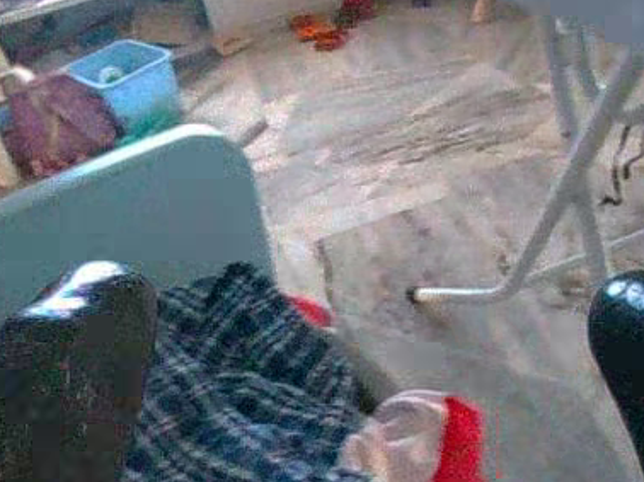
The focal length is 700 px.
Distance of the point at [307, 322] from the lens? 14.2 in
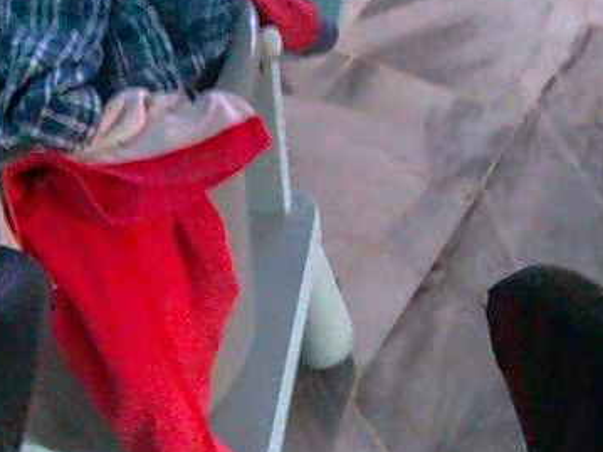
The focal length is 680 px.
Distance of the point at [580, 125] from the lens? 43.2 in
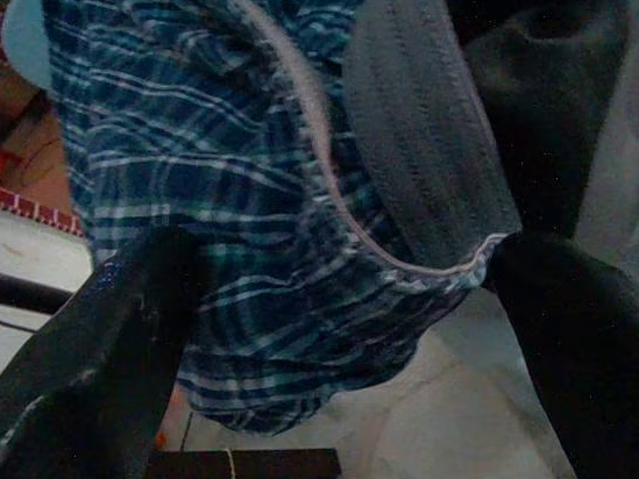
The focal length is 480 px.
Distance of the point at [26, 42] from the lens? 14.0 in
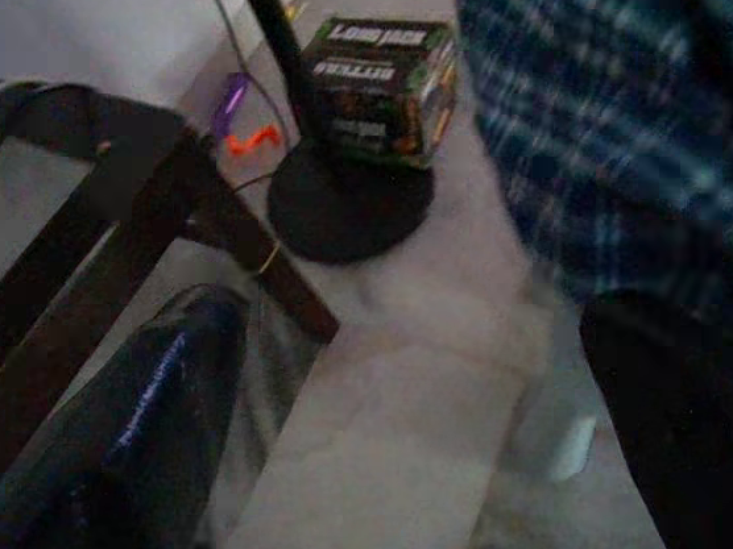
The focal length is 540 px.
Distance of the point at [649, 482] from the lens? 3.1 in
